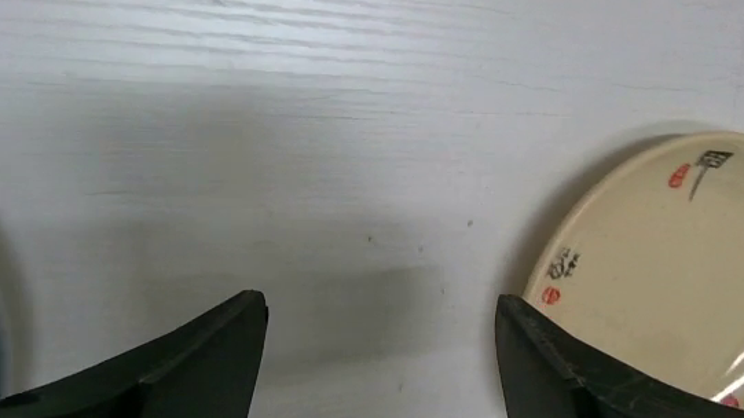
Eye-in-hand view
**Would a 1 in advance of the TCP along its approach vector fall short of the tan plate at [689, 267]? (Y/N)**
Y

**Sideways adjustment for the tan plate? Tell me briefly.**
Should be 5.1 in to the right.

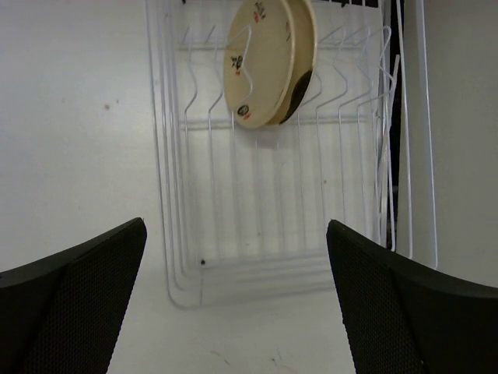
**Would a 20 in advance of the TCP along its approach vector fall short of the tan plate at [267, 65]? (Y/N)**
N

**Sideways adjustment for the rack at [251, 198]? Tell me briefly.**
Should be 0.3 in to the right.

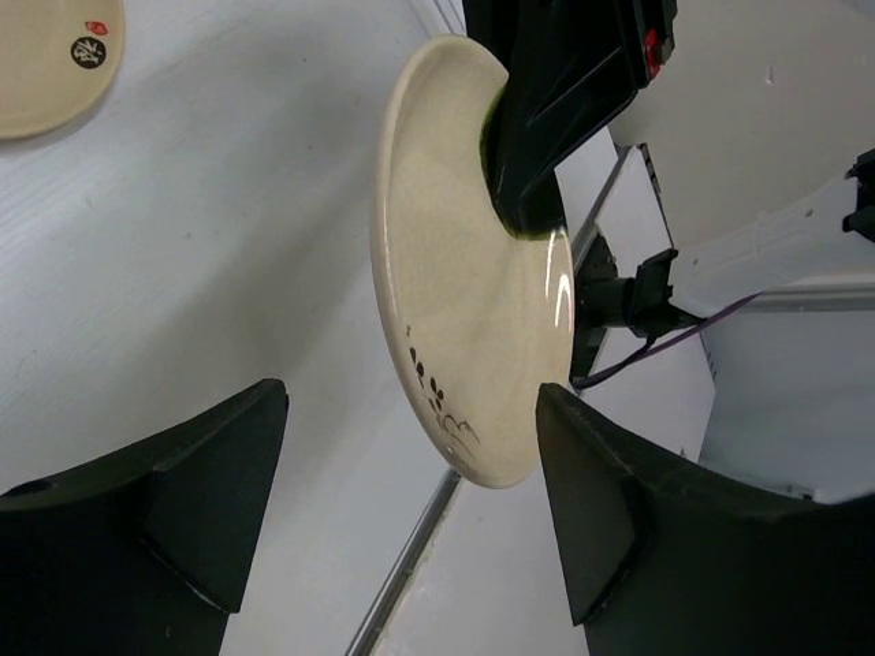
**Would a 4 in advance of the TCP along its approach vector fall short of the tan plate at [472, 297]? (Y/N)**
N

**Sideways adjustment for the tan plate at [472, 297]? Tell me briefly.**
Should be 0.8 in to the right.

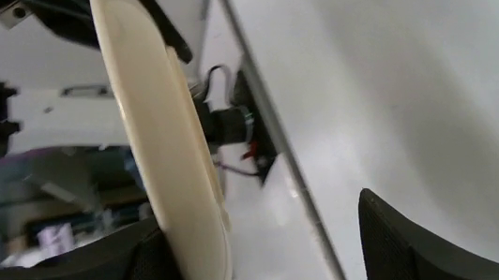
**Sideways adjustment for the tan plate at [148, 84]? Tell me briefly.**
Should be 1.5 in to the left.

